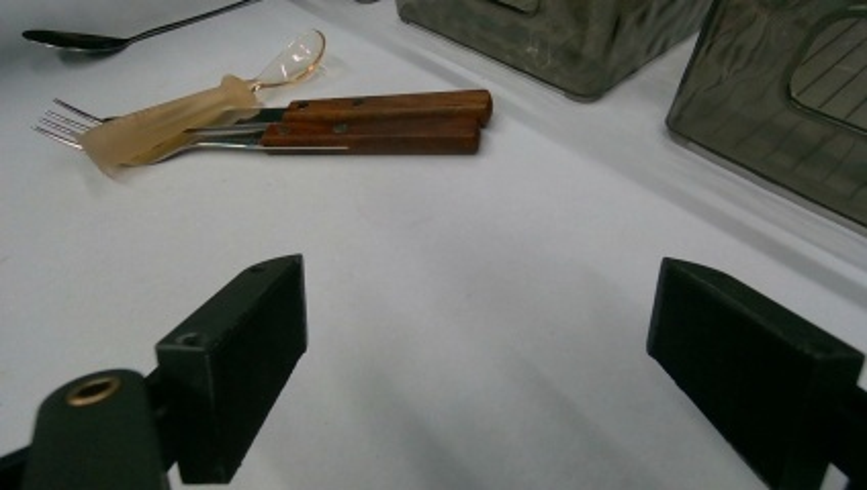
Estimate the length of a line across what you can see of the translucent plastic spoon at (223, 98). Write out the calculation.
Physical size: about 13.0 cm
Endpoints: (90, 158), (321, 54)
Size in the image = sqrt((321 - 90)^2 + (158 - 54)^2) = 253 px
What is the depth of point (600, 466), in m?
0.112
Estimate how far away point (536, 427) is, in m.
0.120
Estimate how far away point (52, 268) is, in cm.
17.3
